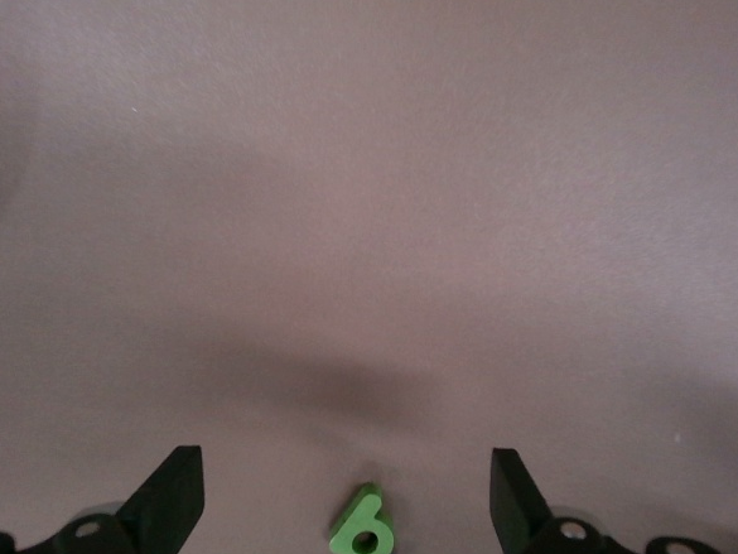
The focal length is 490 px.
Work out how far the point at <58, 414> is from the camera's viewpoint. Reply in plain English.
The camera is separated from the point at <58, 414> by 20.0 cm.
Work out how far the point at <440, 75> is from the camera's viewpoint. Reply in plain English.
The camera is separated from the point at <440, 75> by 17.9 cm.
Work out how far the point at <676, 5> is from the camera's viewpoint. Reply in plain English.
The camera is separated from the point at <676, 5> by 17.4 cm.
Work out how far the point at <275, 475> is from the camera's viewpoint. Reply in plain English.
The camera is separated from the point at <275, 475> by 20.3 cm.
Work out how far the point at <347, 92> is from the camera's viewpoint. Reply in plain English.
The camera is separated from the point at <347, 92> by 18.0 cm.
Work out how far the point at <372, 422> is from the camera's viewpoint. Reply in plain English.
The camera is separated from the point at <372, 422> by 19.9 cm.
